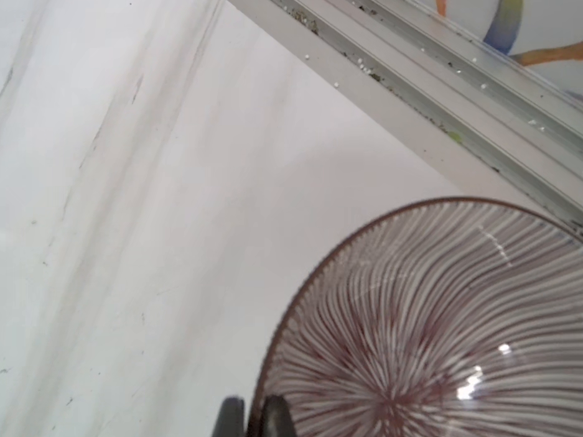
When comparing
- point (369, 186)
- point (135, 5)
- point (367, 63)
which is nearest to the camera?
point (369, 186)

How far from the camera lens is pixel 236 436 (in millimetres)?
81

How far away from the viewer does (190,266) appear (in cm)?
19.7

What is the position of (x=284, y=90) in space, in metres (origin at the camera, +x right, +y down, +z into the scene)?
(-0.005, -0.061, 0.205)

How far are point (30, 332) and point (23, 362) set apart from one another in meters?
0.014

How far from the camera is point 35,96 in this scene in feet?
0.811

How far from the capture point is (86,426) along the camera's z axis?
19.3 cm

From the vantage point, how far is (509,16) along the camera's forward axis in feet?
0.677

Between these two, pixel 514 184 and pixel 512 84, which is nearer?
pixel 514 184

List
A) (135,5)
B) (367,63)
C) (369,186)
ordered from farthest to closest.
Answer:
(135,5), (367,63), (369,186)

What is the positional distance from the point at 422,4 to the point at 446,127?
9.5cm

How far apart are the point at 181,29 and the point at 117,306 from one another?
0.484 ft

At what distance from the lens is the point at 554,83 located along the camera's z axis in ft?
0.724

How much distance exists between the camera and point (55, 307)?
210 mm

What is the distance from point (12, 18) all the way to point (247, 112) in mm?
206

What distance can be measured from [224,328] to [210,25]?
0.504 ft

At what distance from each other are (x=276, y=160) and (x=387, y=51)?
81 mm

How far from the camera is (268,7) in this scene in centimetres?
22.8

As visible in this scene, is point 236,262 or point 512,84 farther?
point 512,84

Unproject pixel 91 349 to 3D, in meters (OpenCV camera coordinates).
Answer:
(-0.099, 0.059, 0.200)

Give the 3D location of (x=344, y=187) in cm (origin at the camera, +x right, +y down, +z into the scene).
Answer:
(2.2, -1.4, 18.8)

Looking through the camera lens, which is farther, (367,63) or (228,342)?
(367,63)

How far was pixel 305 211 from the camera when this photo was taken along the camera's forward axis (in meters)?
0.190
